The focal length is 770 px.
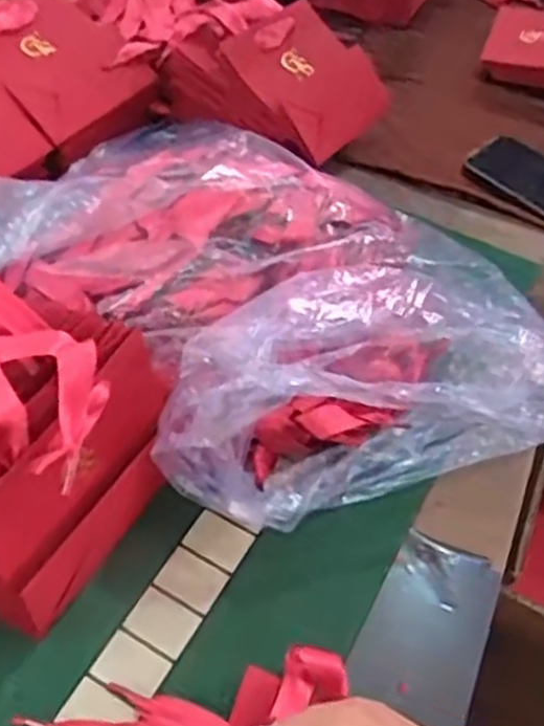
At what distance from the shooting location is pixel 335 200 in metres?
0.60

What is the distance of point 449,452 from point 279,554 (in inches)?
5.64

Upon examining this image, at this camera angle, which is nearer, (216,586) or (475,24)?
(216,586)

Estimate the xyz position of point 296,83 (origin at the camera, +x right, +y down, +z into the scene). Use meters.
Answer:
(0.023, -0.264, 0.716)

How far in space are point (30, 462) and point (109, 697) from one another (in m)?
0.15

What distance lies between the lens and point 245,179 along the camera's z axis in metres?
0.57

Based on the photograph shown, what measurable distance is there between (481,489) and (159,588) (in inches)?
8.98

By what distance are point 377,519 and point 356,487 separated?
0.03 metres

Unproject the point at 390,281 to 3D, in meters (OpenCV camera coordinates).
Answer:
(0.076, -0.053, 0.493)

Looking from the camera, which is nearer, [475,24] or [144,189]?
[144,189]

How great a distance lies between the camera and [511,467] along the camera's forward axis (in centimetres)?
55.3

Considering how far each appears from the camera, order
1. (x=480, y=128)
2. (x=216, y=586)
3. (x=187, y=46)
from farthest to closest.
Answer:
(x=480, y=128) → (x=187, y=46) → (x=216, y=586)

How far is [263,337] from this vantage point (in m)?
0.45

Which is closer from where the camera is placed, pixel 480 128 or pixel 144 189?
pixel 144 189

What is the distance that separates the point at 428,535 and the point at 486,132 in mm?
482

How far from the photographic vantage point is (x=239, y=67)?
675 millimetres

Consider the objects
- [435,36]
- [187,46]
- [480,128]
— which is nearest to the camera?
[187,46]

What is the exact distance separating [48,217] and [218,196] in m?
0.12

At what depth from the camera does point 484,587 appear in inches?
19.90

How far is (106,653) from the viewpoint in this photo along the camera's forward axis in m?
0.46

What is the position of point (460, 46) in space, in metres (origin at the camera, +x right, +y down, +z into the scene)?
(0.232, -0.389, 0.930)

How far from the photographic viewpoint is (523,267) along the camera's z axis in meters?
0.67

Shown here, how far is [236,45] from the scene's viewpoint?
678mm
